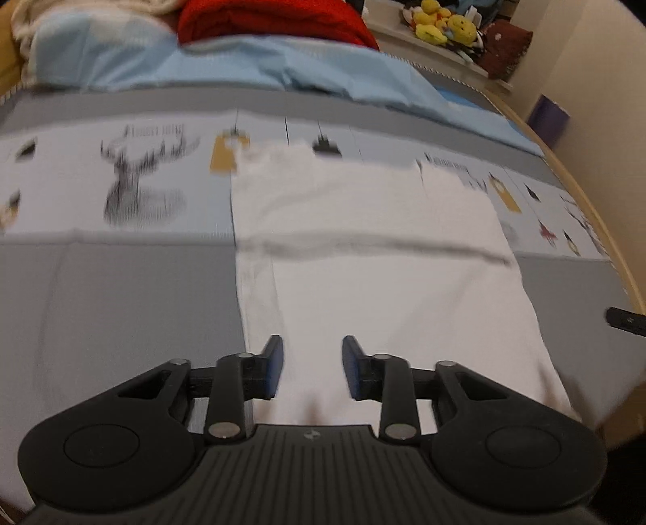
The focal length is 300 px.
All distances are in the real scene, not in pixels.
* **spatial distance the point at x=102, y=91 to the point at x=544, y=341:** 1070 mm
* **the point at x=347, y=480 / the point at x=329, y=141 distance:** 558 mm
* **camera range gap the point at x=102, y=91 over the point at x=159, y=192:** 139 mm
